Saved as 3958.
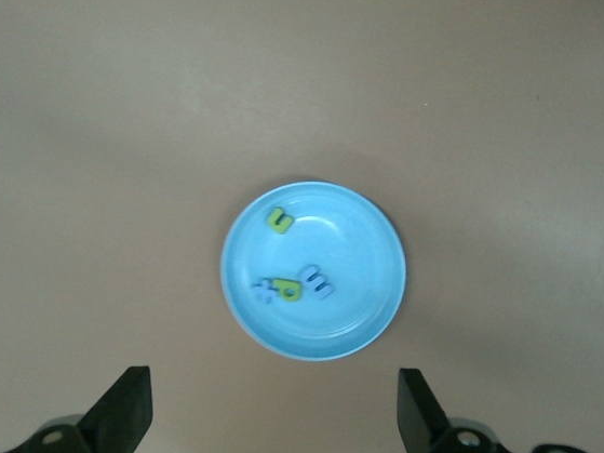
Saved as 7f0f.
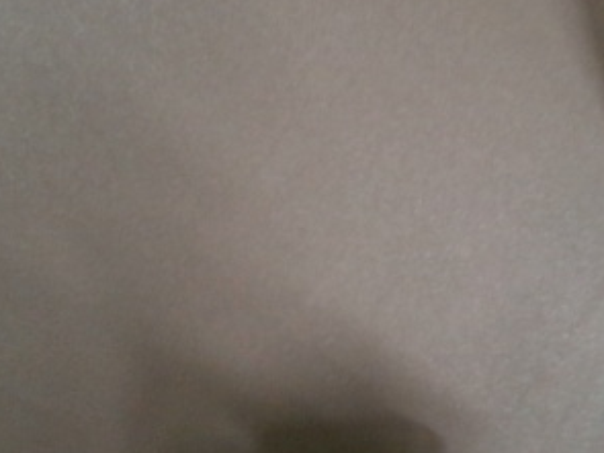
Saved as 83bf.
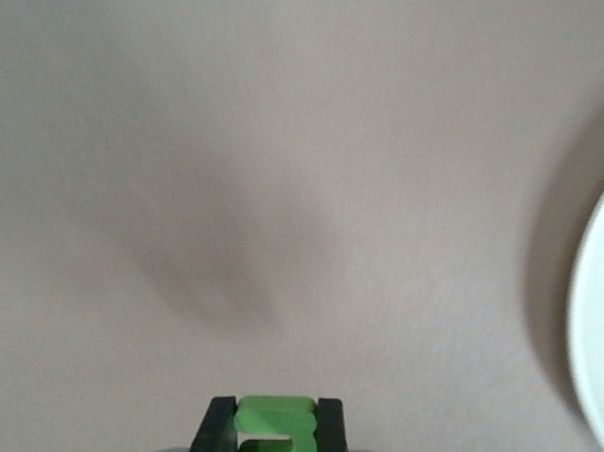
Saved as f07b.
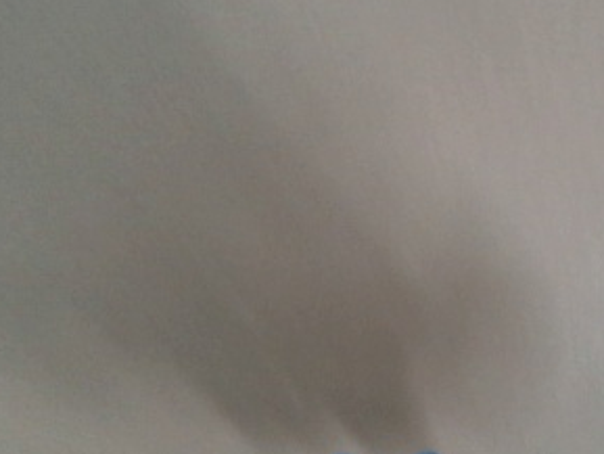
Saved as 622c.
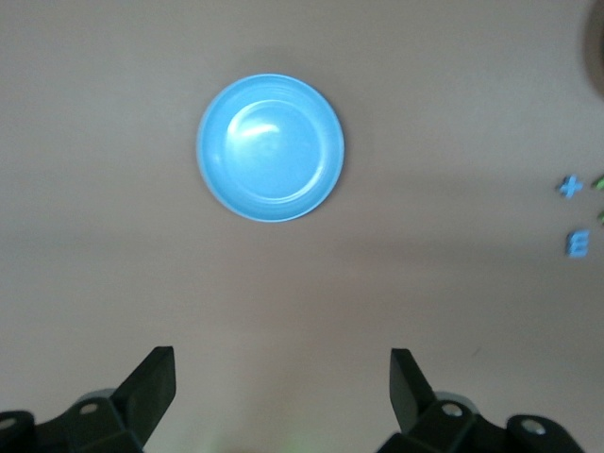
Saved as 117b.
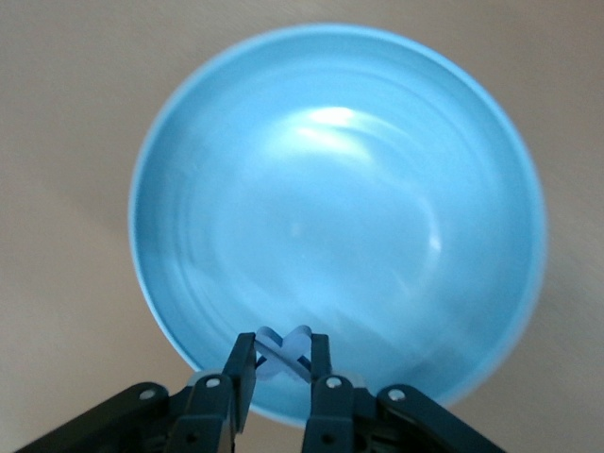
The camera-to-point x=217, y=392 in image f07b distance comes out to 7.5 inches.
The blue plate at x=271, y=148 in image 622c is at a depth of 20.5 inches.
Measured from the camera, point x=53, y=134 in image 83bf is 8.2 inches away.
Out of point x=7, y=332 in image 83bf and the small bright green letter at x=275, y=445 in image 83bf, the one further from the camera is point x=7, y=332 in image 83bf.
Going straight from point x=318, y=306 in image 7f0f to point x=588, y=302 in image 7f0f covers 2.2 inches.
